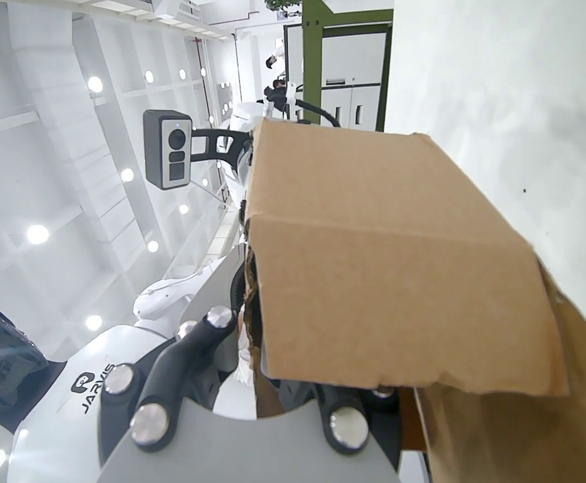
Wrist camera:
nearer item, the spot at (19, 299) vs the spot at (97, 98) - the spot at (19, 299)
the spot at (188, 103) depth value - 5.9 m
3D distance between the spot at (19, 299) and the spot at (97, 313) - 1.1 m
